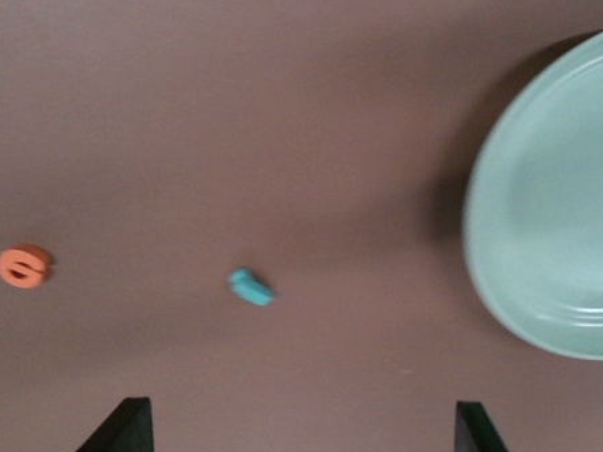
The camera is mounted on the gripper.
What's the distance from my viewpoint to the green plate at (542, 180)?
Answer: 27.8 centimetres
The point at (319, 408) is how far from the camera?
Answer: 36.1 centimetres
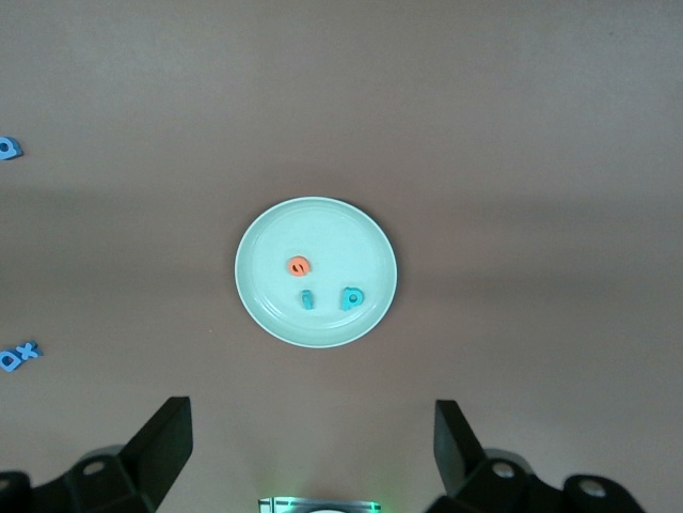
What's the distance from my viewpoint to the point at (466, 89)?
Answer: 45.3 centimetres
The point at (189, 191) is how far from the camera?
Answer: 50.1 centimetres
